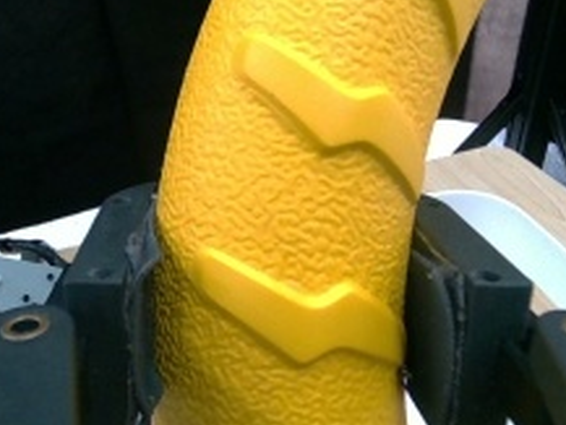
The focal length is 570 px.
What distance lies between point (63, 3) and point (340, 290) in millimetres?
1228

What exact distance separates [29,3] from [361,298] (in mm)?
1227

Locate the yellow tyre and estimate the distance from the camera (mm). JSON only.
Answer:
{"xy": [298, 228], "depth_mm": 78}

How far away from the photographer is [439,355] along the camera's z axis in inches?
3.25

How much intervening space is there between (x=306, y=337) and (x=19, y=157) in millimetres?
1369

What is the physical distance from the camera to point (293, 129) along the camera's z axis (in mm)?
76

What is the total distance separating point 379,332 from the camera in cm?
8.3

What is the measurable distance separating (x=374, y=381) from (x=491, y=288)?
0.021 m

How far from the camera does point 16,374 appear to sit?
2.38 inches

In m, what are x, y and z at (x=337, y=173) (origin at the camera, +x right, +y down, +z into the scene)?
(0.007, -0.005, 0.077)

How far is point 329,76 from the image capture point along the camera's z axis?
7.5cm

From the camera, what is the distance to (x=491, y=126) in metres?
1.545

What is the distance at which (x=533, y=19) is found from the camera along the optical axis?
4.678 feet

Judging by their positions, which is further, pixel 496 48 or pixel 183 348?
pixel 496 48

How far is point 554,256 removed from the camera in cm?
34.1

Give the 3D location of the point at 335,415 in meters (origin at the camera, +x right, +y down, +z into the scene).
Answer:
(0.007, 0.029, 0.081)

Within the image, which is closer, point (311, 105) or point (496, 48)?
point (311, 105)

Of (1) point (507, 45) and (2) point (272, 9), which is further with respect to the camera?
(1) point (507, 45)
